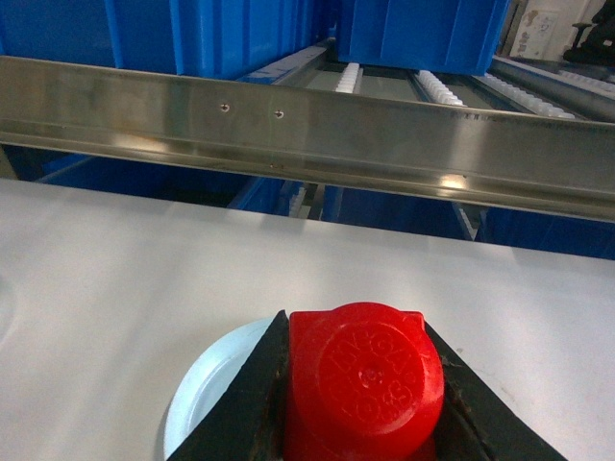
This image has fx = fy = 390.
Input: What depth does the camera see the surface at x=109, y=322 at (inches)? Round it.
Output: That's 15 inches.
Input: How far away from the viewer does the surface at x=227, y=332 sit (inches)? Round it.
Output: 14 inches, roughly.
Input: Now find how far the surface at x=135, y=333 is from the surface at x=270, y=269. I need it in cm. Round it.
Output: About 15 centimetres.
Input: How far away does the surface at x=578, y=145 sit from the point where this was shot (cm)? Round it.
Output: I'd estimate 37 centimetres.
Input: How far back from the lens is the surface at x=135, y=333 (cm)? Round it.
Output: About 36 centimetres from the camera.
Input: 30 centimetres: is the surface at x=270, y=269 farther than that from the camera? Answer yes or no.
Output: Yes.
